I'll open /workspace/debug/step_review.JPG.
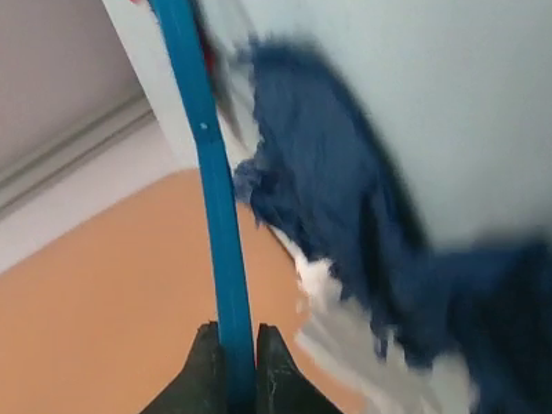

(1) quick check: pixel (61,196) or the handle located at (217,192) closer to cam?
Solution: The handle located at (217,192).
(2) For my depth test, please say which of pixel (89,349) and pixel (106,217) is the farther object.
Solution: Pixel (106,217).
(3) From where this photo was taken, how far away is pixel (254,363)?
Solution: 0.106 m.
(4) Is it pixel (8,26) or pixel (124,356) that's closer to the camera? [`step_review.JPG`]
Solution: Pixel (124,356).
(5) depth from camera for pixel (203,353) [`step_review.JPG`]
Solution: 0.106 m.
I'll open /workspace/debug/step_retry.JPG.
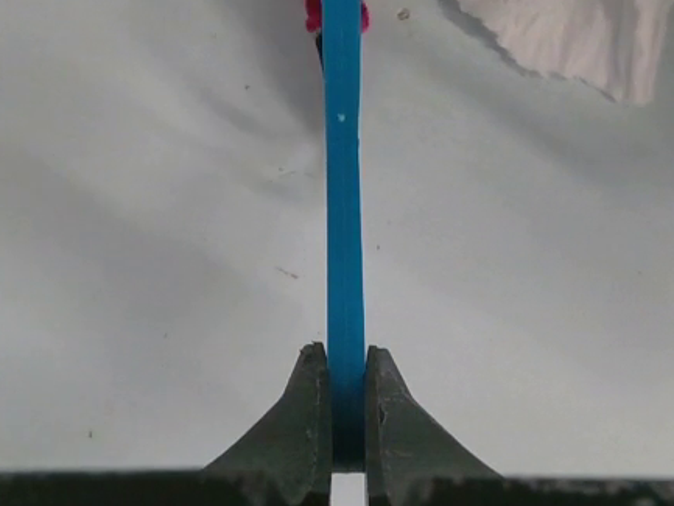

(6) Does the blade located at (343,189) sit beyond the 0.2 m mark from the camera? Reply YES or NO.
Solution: NO.
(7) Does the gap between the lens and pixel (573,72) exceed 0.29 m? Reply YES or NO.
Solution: NO.
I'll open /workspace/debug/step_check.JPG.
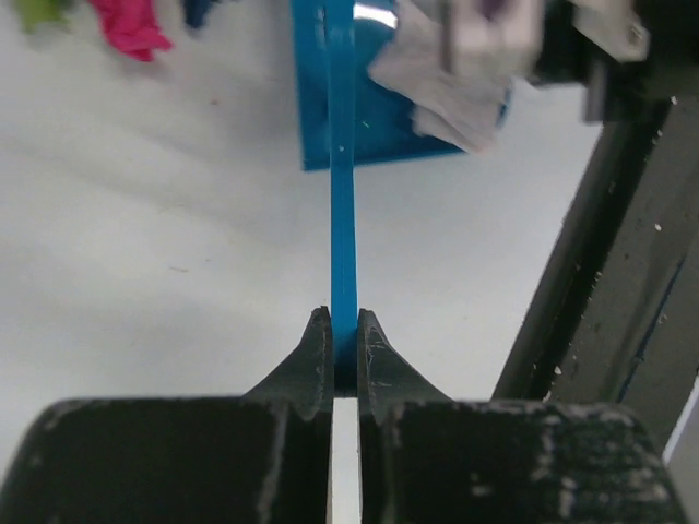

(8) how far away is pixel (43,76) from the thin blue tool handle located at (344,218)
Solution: 0.219 m.
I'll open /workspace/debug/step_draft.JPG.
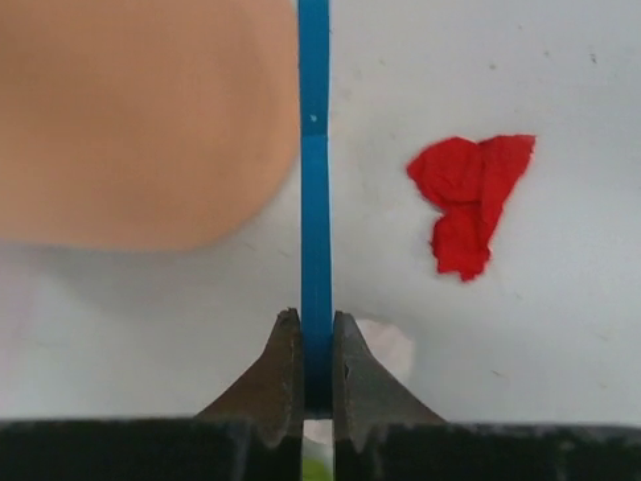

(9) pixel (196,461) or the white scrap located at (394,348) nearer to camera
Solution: Pixel (196,461).
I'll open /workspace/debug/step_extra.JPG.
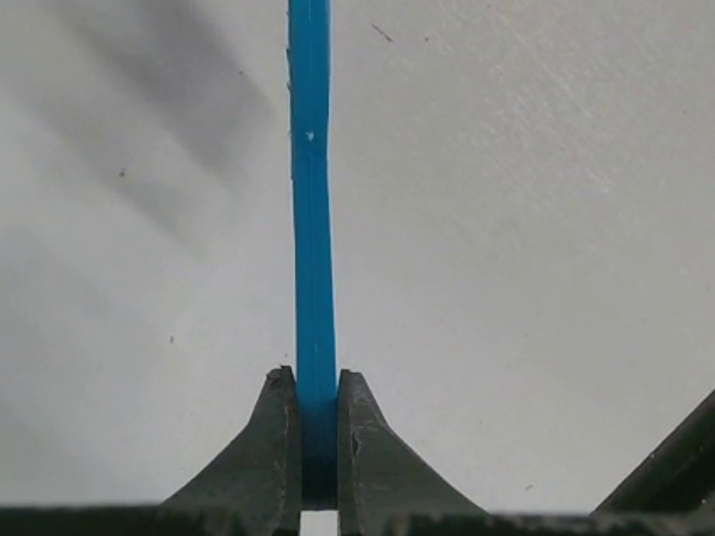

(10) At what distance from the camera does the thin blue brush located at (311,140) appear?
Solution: 0.138 m.
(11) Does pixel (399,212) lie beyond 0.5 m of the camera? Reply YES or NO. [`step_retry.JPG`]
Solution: NO.
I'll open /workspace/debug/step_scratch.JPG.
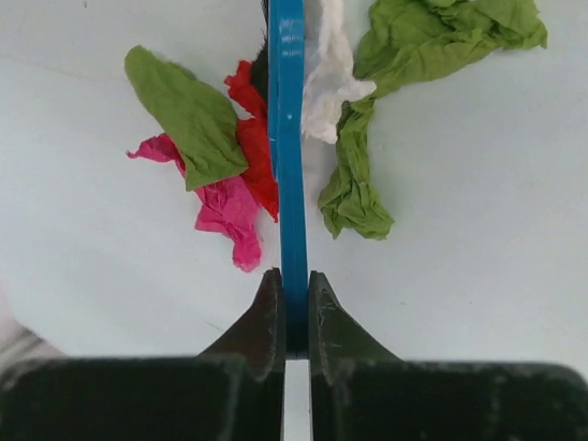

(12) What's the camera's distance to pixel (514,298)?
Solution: 0.210 m.
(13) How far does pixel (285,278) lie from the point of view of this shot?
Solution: 0.125 m.
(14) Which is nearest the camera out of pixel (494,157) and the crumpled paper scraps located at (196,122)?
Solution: Pixel (494,157).
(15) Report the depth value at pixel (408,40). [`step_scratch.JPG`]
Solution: 0.171 m.
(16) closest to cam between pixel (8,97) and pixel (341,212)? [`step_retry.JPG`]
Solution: Pixel (341,212).
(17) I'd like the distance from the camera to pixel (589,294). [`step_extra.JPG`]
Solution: 0.309 m.
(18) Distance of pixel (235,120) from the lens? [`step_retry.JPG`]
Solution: 0.229 m.
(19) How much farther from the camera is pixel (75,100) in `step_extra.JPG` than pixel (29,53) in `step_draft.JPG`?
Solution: 0.067 m.
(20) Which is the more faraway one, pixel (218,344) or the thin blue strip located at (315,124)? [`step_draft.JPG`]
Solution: Pixel (218,344).
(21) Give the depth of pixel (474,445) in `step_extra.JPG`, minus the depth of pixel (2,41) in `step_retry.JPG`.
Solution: 0.087 m.
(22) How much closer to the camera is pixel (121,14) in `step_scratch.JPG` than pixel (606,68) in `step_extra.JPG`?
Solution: 0.038 m.
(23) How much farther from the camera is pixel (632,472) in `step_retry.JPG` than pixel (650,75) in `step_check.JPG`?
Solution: 0.139 m.
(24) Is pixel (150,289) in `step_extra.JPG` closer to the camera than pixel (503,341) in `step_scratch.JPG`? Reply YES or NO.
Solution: NO.
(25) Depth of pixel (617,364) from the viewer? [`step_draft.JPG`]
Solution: 0.219 m.
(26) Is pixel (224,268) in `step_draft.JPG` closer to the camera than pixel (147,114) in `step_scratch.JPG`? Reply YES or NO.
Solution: NO.
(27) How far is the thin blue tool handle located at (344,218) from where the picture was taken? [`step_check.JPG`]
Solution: 0.140 m.
